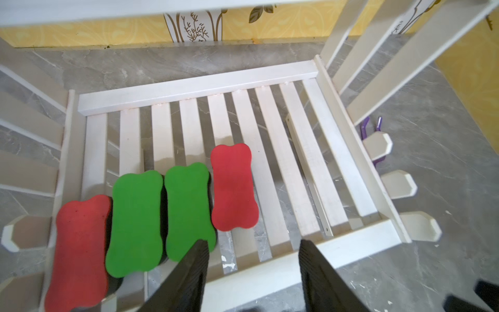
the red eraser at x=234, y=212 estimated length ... 6.6 cm
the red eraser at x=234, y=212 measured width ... 3.3 cm
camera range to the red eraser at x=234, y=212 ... 14.2 cm
